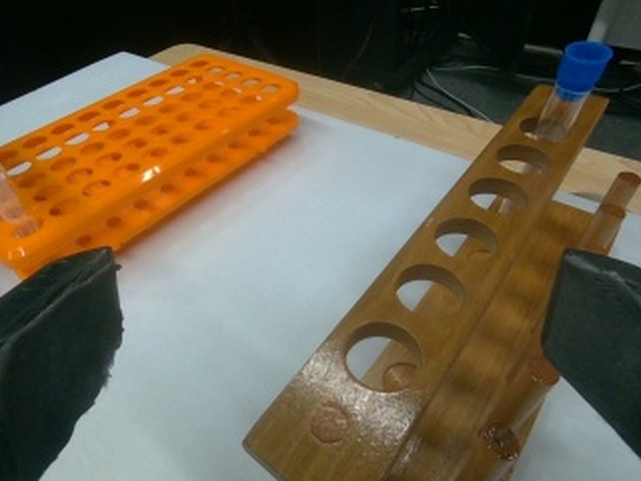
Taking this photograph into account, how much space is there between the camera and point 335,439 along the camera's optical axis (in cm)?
11.5

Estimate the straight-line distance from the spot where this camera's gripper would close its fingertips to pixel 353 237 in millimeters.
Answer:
178

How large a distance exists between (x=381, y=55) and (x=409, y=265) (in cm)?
158.3

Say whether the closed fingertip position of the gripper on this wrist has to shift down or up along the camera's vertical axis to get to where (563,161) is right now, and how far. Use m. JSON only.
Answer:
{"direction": "up", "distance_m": 0.041}

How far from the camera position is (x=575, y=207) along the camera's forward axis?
0.303 meters

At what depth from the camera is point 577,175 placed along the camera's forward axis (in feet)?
1.179

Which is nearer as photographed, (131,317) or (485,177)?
(485,177)

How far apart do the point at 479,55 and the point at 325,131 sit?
180.5 cm

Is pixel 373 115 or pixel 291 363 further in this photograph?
pixel 373 115

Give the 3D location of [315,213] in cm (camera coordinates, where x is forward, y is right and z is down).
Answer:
(30.7, -0.4, -1.9)

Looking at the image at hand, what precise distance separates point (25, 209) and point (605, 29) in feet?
5.293

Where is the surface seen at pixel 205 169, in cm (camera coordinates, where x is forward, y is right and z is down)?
(31.5, -8.5, -5.2)

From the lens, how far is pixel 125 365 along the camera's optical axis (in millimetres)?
225

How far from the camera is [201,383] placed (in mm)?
218

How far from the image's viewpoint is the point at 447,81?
180.3 cm

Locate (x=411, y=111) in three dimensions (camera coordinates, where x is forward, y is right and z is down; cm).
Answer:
(44.3, 9.0, -12.9)

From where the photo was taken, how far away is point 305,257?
0.911 ft

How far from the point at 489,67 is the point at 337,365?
2.015m

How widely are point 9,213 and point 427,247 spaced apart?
0.216m

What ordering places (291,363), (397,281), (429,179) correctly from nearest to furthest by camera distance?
(397,281) → (291,363) → (429,179)

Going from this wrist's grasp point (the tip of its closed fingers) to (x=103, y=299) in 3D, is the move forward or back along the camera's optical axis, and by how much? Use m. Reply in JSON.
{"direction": "back", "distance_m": 0.038}

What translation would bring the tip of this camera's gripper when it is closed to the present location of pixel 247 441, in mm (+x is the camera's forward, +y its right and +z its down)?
(2, -19, 48)

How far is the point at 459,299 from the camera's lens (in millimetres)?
150

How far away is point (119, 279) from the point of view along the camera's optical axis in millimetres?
268

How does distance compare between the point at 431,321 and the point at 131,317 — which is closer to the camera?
the point at 431,321

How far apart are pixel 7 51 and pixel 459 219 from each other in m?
1.161

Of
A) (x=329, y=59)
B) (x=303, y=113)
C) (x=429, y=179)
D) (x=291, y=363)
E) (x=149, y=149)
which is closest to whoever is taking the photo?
(x=291, y=363)
